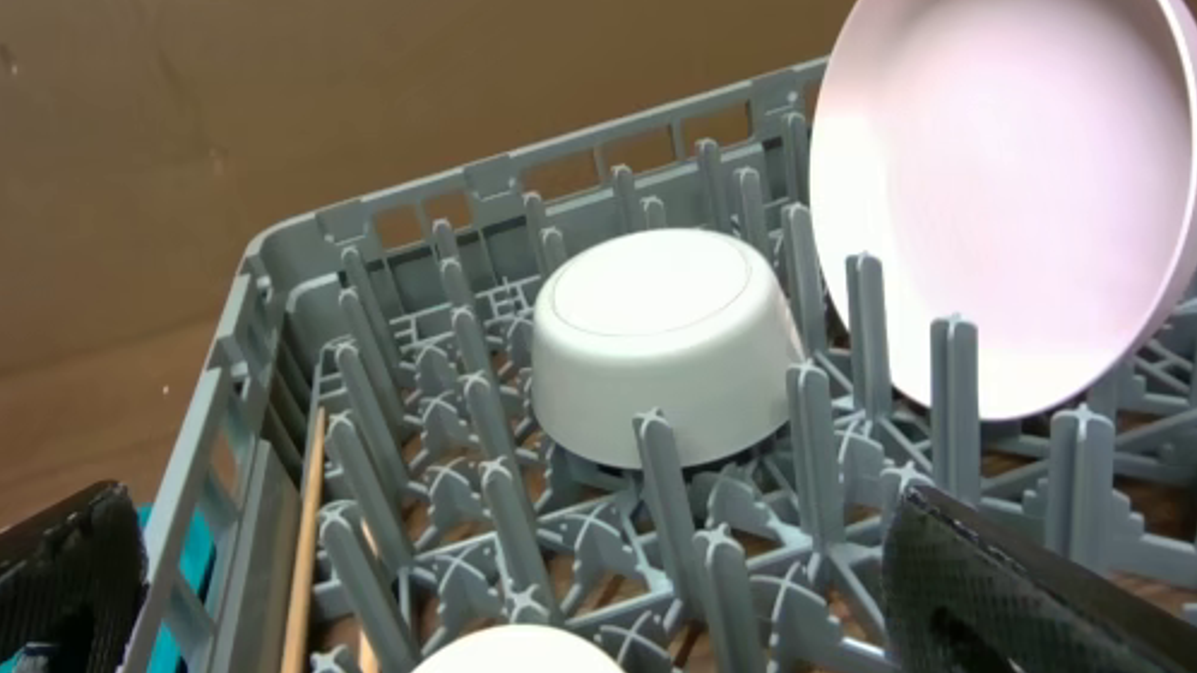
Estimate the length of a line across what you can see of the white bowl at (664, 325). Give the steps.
Actual span: about 10.1 cm
Edge pixels: (534, 348), (801, 348)
Span in the image = 801 - 534 = 267 px
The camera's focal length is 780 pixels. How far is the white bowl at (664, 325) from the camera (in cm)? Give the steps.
Depth = focal length * actual span / span in the image = 780 * 10.1 / 267 = 29.5 cm
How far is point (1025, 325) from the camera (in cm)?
27.9
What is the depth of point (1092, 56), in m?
0.255
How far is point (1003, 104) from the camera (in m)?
0.293
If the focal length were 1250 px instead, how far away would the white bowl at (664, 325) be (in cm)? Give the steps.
Depth = focal length * actual span / span in the image = 1250 * 10.1 / 267 = 47.3 cm
